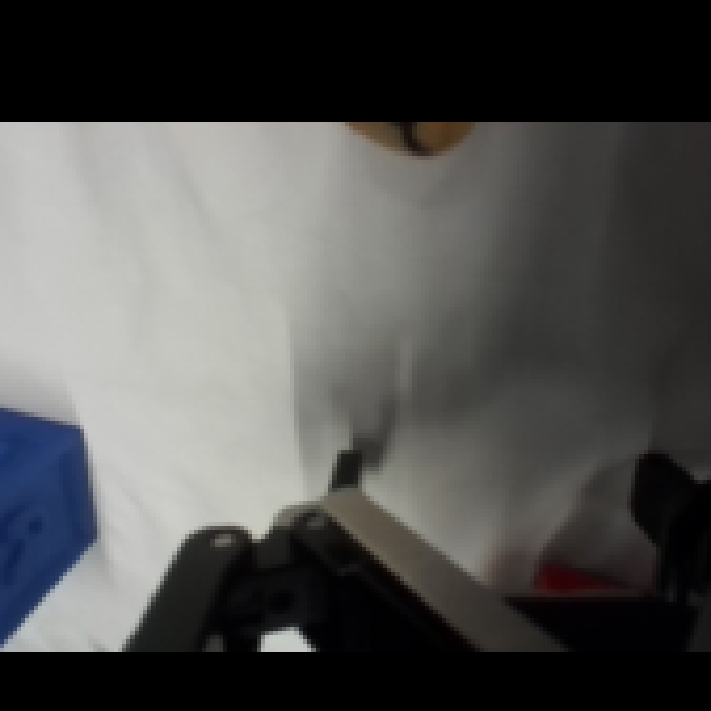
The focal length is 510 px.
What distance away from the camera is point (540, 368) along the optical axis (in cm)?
12.8

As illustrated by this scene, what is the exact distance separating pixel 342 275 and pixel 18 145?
3.40 inches

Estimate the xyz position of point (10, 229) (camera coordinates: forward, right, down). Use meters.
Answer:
(0.149, -0.093, -0.034)

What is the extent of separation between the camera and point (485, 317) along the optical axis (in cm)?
12.7

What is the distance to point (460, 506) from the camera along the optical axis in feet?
0.50

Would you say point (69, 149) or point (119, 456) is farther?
point (119, 456)

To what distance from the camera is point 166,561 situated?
0.636 ft

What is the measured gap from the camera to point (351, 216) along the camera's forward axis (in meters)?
0.12

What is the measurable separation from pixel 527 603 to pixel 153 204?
12.5 centimetres

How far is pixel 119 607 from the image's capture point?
0.698 ft

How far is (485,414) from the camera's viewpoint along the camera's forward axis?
13.8 cm

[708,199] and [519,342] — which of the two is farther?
[519,342]

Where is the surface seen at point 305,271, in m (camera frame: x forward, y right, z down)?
(0.133, -0.013, -0.021)

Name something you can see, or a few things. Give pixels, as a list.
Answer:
- drawer (574, 582)

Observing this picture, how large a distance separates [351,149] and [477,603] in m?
0.10

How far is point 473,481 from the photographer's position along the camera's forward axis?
147 mm

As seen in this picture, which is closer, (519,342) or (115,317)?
(519,342)

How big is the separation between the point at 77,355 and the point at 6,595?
0.07m
